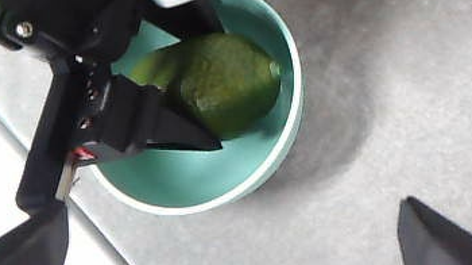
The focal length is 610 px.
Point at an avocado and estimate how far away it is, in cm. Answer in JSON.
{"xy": [220, 81], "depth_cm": 27.7}
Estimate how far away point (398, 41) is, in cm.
32.7
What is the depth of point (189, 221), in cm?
33.6
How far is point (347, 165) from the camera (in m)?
0.315
